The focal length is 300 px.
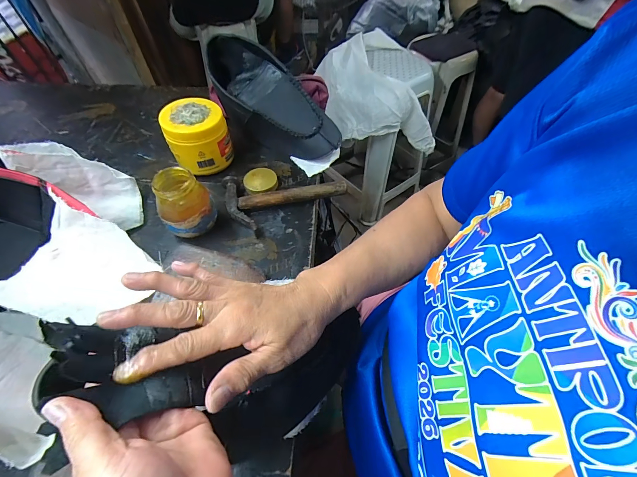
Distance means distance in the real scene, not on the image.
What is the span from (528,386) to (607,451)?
0.124ft

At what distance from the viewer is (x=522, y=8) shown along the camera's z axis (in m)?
0.95

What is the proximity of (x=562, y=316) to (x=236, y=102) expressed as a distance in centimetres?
50.4

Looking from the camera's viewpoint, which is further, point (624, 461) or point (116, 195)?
point (116, 195)

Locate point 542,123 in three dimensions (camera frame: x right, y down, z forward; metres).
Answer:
(0.145, -0.075, 0.193)

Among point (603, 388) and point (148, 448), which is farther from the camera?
point (148, 448)

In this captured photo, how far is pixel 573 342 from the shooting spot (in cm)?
15.2

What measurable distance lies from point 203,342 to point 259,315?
4.4 cm

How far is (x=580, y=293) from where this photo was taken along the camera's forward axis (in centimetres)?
15.3

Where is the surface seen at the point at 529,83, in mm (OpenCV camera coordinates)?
(659, -485, 931)

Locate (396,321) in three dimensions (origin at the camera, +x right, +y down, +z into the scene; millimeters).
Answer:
(78, 84, 298)

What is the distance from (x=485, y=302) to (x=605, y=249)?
0.07 m

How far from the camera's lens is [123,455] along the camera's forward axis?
15.7 cm

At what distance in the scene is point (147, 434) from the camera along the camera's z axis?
190 millimetres

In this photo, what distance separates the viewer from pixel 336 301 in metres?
0.27

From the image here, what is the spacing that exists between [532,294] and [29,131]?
858mm

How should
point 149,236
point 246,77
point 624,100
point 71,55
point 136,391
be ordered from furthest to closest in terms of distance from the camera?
point 71,55, point 246,77, point 149,236, point 136,391, point 624,100

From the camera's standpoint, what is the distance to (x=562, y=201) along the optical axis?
0.17m

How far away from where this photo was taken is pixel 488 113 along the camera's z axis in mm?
1343

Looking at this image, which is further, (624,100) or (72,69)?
(72,69)

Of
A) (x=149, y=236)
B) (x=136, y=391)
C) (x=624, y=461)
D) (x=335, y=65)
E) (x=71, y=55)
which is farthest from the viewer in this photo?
(x=71, y=55)

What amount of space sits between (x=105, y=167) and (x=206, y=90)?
32.1 cm

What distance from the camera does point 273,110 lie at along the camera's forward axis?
495 mm
